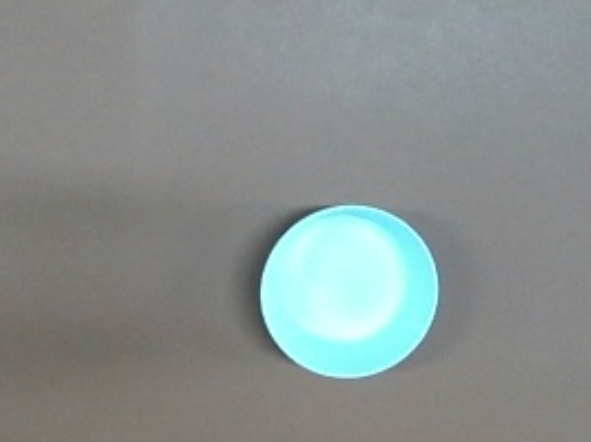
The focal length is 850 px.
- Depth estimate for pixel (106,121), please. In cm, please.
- Somewhere near 58.2cm.
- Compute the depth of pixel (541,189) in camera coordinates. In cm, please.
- It's about 60.7cm away.
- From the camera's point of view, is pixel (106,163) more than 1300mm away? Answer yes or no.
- no
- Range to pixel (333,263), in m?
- Maybe 0.603m.
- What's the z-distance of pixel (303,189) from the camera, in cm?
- The depth is 59.8cm.
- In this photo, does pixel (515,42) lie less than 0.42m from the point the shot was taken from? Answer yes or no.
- no
